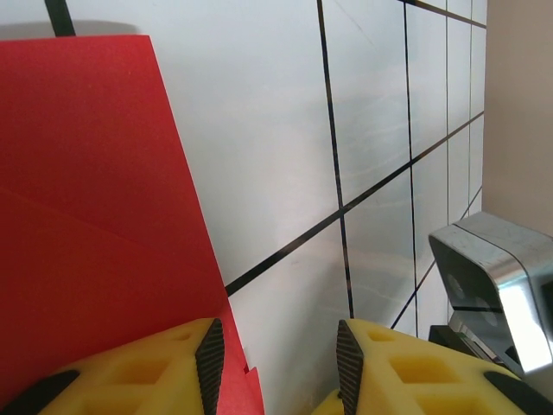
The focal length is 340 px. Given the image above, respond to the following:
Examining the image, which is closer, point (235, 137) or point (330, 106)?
point (235, 137)

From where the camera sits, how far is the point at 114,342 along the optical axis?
0.08m

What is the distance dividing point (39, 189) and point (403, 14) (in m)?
0.22

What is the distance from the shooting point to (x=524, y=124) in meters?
0.47

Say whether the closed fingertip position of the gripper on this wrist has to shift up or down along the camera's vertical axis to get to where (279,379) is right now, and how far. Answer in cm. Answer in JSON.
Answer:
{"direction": "down", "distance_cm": 3.2}

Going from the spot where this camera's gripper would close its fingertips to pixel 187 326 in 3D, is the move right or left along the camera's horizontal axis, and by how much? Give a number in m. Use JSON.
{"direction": "left", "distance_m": 0.023}

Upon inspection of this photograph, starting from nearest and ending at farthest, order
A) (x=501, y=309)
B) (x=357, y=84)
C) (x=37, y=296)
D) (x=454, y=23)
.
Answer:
(x=37, y=296) < (x=501, y=309) < (x=357, y=84) < (x=454, y=23)

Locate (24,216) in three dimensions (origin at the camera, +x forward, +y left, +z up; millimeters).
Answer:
(62, 46, -1)

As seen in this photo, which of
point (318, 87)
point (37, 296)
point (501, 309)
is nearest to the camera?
point (37, 296)

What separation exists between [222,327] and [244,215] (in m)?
0.04

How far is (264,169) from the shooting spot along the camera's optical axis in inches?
4.57

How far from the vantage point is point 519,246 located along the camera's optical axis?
0.10m

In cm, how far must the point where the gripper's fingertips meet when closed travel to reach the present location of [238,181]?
4.7

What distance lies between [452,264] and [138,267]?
10.3 centimetres

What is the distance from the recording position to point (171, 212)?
8.6 cm

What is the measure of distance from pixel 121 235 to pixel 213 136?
38 mm

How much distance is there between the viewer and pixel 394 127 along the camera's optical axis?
20.4 cm

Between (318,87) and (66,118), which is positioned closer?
(66,118)

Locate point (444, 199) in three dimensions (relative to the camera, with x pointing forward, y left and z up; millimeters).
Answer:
(313, -156, 9)

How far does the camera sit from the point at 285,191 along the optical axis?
4.96 inches

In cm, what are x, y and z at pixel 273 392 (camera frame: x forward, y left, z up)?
(12.9, 0.1, -7.0)

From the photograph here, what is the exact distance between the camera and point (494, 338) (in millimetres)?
114

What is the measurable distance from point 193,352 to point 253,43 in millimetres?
90

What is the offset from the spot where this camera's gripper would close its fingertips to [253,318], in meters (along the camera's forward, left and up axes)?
(0.024, 0.009, -0.003)

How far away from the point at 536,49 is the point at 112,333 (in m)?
0.58

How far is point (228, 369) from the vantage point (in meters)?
0.10
